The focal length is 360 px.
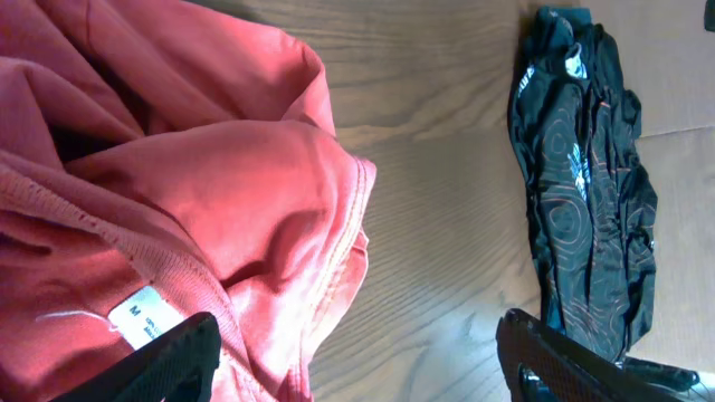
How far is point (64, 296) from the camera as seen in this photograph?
0.110m

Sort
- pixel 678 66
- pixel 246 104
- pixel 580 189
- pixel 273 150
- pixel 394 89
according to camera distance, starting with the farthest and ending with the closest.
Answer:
pixel 678 66 → pixel 580 189 → pixel 394 89 → pixel 246 104 → pixel 273 150

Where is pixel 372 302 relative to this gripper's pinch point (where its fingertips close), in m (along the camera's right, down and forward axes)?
(0.010, 0.044, 0.185)

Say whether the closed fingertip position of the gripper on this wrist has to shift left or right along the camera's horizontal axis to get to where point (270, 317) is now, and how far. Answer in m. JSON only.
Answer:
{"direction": "left", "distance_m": 0.037}

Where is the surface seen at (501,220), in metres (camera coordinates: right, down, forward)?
(0.159, 0.021, 0.411)

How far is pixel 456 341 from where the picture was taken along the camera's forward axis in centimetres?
34.8

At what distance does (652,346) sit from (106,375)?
0.865 meters

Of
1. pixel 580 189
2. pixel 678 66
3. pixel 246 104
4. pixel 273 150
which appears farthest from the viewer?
pixel 678 66

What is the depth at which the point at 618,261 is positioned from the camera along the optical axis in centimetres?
60.5

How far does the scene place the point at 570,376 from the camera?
0.215 ft

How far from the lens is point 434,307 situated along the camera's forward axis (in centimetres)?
32.8

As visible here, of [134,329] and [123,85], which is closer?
[134,329]

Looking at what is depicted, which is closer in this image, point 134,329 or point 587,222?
point 134,329

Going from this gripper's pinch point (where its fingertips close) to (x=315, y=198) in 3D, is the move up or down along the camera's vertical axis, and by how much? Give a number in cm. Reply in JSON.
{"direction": "up", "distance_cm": 3.5}

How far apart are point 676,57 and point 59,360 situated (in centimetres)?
77.0

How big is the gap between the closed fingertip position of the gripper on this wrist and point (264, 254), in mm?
75

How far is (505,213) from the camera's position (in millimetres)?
419

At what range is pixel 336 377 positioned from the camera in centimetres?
25.5

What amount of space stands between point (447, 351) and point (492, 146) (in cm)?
22.2

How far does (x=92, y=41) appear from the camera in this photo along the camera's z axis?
138 mm

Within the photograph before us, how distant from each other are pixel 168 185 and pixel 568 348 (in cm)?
13.0

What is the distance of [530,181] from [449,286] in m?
0.194

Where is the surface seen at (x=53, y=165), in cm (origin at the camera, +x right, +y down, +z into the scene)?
(-9.1, -1.1, 10.6)

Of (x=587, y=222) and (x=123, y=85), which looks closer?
(x=123, y=85)

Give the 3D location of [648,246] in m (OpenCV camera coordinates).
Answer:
(0.493, 0.076, 0.615)

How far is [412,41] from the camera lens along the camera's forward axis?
0.325 metres

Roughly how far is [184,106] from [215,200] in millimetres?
47
